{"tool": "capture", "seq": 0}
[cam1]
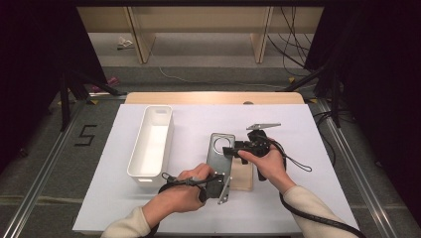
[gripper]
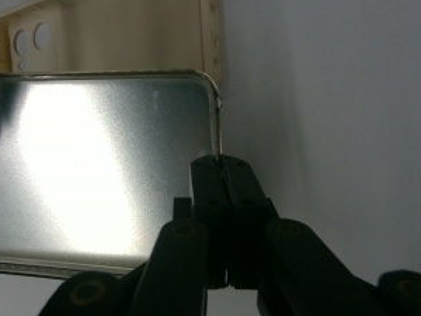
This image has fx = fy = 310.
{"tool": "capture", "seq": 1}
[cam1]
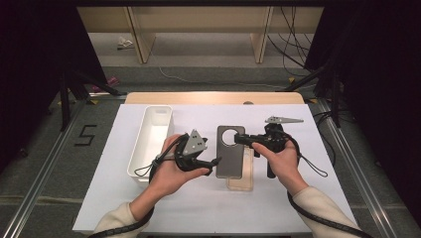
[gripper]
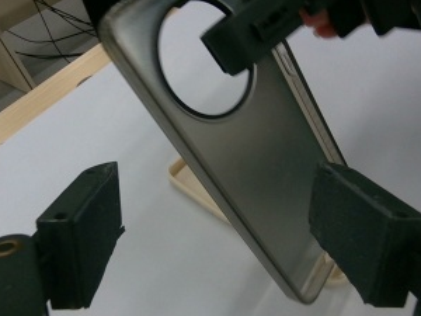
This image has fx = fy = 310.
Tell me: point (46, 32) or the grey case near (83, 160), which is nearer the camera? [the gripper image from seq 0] Of point (46, 32) and the grey case near (83, 160), the one in front from the camera's view is the grey case near (83, 160).
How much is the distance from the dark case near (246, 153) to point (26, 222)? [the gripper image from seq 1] The dark case near (246, 153) and point (26, 222) are 0.233 m apart.
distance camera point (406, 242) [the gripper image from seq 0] Point (406, 242) is at a depth of 0.130 m.
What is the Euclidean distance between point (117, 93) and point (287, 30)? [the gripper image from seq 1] The distance separating point (117, 93) and point (287, 30) is roughly 0.292 m.
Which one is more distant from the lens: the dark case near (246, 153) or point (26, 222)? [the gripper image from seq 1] Looking at the dark case near (246, 153) and point (26, 222), the one further back is point (26, 222).
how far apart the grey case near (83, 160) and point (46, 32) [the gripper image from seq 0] The distance separating the grey case near (83, 160) and point (46, 32) is roughly 0.145 m.
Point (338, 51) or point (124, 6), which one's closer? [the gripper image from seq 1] Comparing how far point (124, 6) and point (338, 51) are from the camera, the nearer is point (124, 6).
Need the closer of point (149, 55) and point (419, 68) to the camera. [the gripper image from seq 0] Checking point (149, 55) against point (419, 68), the one with less depth is point (419, 68).
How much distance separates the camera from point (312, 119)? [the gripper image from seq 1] Point (312, 119) lies at roughly 0.186 m from the camera.
